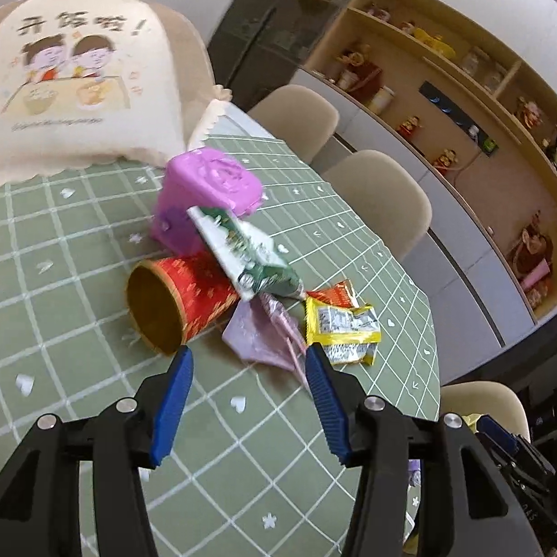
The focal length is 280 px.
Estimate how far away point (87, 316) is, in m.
0.200
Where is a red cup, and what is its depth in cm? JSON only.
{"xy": [178, 304], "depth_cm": 17.3}
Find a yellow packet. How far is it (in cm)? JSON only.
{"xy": [343, 333], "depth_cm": 28.4}
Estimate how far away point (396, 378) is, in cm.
33.2
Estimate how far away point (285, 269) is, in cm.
23.5
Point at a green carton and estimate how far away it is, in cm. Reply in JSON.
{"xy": [250, 255], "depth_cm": 18.9}
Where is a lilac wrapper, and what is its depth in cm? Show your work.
Position in the image: (259, 333)
Edges: (262, 363), (284, 307)
Apparent size = √((284 - 262)² + (363 - 307)²) = 60 px
True size ≈ 5.8 cm
Distance from the camera = focal length × true size / apparent size = 280 × 5.8 / 60 = 27.1 cm
